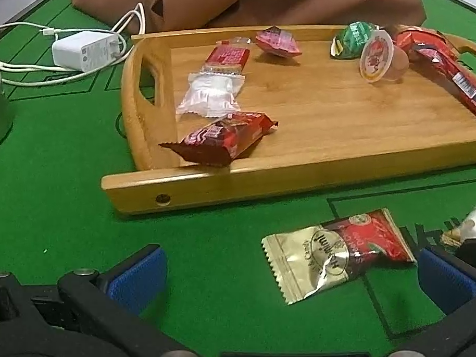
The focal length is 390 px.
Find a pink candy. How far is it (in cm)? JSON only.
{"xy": [278, 41], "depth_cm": 36.6}
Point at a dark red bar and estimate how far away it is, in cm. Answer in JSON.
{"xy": [222, 137], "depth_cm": 20.5}
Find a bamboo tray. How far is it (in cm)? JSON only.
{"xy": [349, 164], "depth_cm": 22.6}
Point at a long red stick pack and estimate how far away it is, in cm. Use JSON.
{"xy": [469, 85], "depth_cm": 33.2}
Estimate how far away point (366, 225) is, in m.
0.199
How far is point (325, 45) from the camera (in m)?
0.431
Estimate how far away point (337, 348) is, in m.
0.152
